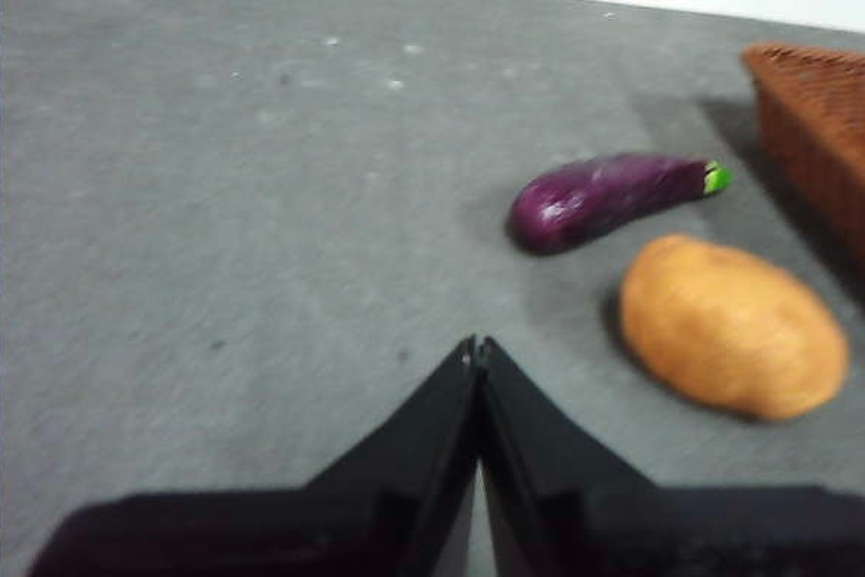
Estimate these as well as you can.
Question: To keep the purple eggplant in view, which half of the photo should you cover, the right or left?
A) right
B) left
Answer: B) left

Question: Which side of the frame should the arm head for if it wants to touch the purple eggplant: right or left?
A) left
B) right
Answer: B) right

